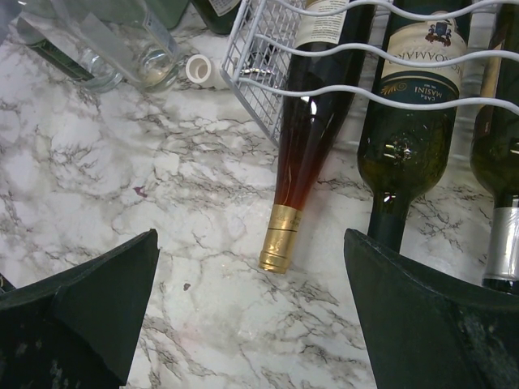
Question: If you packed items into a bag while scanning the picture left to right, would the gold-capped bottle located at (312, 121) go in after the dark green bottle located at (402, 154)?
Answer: no

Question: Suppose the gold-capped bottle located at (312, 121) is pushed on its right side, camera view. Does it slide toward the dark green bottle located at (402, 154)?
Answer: no

